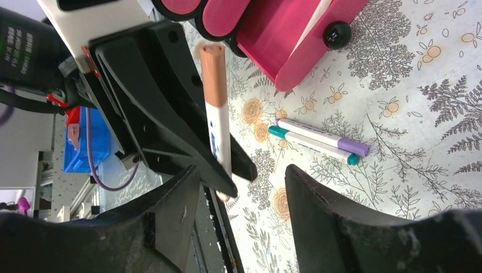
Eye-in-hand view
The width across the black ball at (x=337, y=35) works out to 1 inch.
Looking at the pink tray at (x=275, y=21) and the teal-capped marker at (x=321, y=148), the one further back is the pink tray.
